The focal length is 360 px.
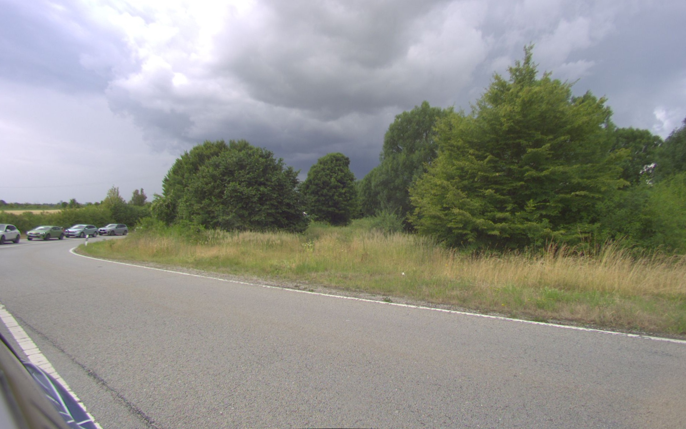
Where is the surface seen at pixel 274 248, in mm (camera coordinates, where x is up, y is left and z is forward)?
(-1707, 3138, 17857)

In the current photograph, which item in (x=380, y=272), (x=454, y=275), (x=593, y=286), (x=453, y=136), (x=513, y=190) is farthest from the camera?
(x=453, y=136)

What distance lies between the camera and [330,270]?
10013 millimetres

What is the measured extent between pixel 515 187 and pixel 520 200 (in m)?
0.75

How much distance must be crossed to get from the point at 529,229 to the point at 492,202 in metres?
1.53

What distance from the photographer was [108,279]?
9.31 meters

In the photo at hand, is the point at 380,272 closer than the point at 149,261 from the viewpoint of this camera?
Yes

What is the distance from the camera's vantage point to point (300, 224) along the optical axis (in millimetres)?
25349

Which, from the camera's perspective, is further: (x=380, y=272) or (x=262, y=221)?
(x=262, y=221)

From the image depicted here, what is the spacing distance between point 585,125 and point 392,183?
13.7m

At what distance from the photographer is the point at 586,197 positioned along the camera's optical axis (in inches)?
440

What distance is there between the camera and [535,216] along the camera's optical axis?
11288 mm

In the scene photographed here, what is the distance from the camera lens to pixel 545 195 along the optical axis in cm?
1174

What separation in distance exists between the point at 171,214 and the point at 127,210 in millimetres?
42017

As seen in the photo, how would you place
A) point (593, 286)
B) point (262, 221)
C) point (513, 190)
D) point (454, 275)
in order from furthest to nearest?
1. point (262, 221)
2. point (513, 190)
3. point (454, 275)
4. point (593, 286)

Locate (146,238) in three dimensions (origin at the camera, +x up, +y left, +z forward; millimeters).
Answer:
(-1818, 14386, 26806)

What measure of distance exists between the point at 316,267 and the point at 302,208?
49.7 feet

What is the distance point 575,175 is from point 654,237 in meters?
2.61

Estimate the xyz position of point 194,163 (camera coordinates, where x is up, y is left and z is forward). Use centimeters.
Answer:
(431, 1289, 3209)

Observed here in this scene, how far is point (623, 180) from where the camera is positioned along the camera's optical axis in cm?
1034

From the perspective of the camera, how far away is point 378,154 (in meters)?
25.9

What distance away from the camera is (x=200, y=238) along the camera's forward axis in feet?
67.2
